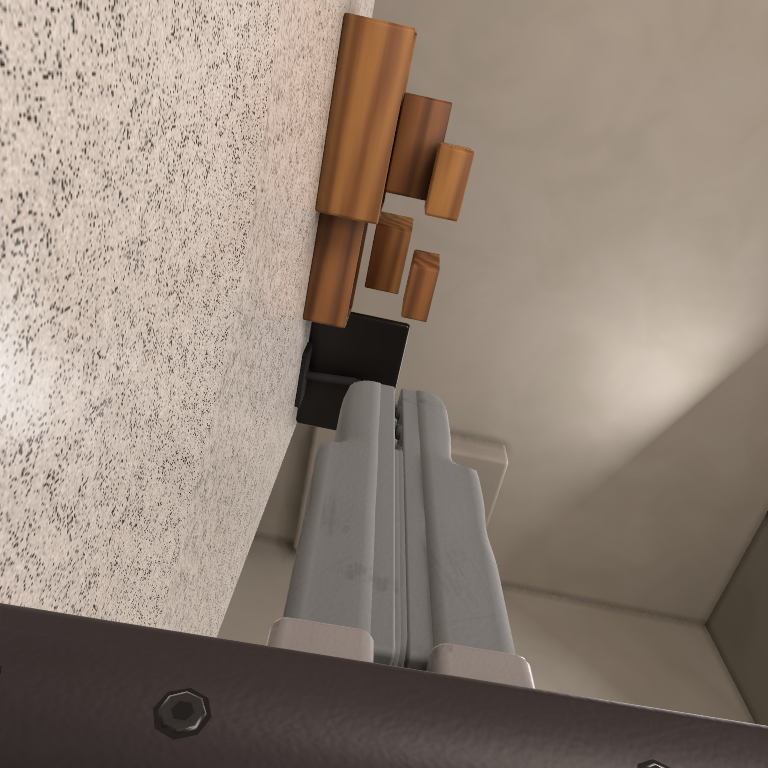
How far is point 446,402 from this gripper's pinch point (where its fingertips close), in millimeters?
2726

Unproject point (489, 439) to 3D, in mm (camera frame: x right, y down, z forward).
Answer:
(472, 248, 2929)

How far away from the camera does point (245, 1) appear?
0.569 metres

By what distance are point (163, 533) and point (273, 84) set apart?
50.5 cm

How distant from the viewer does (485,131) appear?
2.391 m

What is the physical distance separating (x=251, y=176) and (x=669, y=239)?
220.3 cm

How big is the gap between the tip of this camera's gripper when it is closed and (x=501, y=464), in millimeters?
2722

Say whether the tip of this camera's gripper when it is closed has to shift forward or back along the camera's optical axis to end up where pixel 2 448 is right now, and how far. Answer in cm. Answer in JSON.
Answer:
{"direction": "forward", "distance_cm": 16.9}

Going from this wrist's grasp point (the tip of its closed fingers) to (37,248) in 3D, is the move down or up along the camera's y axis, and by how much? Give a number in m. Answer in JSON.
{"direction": "up", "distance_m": 0.078}

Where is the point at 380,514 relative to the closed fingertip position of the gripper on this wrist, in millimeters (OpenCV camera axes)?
(-1, 8, -50)

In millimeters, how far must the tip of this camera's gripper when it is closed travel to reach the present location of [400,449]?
29

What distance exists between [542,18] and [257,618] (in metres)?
2.540

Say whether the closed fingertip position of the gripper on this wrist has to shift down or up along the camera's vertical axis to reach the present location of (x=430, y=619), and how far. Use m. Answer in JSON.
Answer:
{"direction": "down", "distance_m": 0.018}

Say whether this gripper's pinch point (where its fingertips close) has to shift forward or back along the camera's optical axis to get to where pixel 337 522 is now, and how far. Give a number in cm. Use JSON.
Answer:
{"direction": "back", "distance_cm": 5.5}

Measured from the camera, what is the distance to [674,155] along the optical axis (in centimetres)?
238.8

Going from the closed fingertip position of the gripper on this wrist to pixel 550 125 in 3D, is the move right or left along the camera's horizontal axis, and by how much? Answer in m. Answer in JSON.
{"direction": "right", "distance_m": 0.602}

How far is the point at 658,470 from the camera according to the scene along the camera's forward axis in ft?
9.665

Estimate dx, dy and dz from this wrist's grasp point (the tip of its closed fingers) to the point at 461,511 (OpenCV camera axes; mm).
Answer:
(12, 8, -45)

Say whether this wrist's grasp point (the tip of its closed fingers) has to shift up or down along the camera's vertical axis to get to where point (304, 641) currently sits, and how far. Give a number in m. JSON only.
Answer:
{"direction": "down", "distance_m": 0.017}

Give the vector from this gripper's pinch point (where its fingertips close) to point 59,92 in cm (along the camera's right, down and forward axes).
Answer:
(-15.3, -14.9, 15.4)
